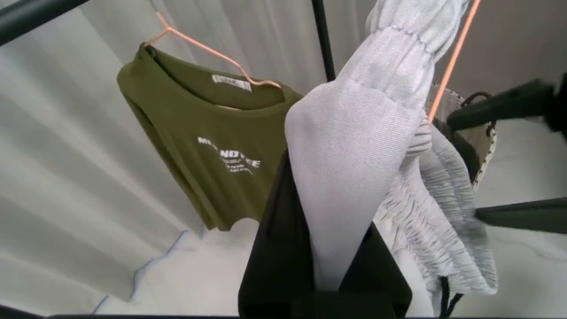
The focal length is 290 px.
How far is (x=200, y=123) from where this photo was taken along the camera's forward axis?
1.634ft

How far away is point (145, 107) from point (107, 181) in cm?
74.3

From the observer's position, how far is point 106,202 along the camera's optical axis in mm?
1092

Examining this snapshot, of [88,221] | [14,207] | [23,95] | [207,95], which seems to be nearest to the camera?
[207,95]

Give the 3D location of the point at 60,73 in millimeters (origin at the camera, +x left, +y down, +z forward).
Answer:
(620, -244, 796)

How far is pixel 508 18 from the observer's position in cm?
119.1

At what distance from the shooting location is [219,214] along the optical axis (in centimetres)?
70.3

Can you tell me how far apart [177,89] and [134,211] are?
0.93 m

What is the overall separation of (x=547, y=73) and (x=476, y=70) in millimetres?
271

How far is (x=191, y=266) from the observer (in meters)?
1.36

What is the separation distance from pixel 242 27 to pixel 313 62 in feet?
1.54

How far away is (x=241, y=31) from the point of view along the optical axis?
3.595ft

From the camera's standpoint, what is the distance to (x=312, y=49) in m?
1.39

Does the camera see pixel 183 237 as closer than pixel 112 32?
No

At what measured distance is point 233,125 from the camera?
0.49 metres

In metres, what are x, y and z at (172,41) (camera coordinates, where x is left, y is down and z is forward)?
(0.352, -0.386, 0.921)

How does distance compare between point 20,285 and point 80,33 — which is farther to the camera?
point 20,285

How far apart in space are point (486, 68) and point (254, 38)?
1.12 metres

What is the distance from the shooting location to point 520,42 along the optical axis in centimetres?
121.8

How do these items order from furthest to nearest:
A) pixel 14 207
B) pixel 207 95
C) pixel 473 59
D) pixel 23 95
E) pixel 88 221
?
pixel 473 59 → pixel 88 221 → pixel 14 207 → pixel 23 95 → pixel 207 95

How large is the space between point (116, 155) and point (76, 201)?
8.78 inches

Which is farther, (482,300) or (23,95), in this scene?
(482,300)

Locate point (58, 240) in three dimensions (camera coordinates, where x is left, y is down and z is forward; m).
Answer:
(0.822, 0.294, 1.044)
